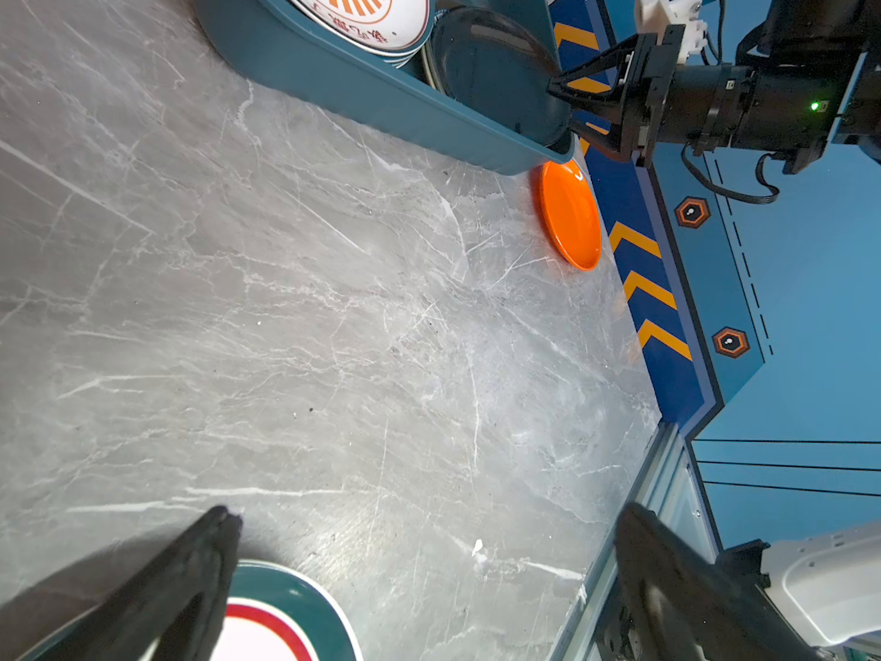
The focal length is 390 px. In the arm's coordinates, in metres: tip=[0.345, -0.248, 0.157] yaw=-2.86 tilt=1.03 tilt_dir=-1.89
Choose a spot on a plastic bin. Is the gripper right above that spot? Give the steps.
Plastic bin: pixel (267, 39)
Going straight down, the gripper lands at: (222, 487)
Gap right in the picture ~ -0.025 m (measured parallel to the ground, though from here the point appears right of the landing spot)
Gap up in the picture ~ 0.204 m
Picture right, in the arm's axes = (cos(yaw), sin(yaw)) = (cos(-2.86), sin(-2.86)) = (-0.961, -0.278)
Picture up, in the arm's axes = (-sin(yaw), cos(yaw)) = (0.278, -0.961)
Move = gap right * picture right + gap up * picture up = -0.025 * (-0.961, -0.278) + 0.204 * (0.278, -0.961) = (0.081, -0.189) m
Target = tip + move = (0.345, -0.248) + (0.081, -0.189) = (0.426, -0.437) m
Distance to move = sqrt(0.081**2 + (-0.189)**2) = 0.206 m
Lined up (within 0.02 m)? 0.206 >= 0.02, so no
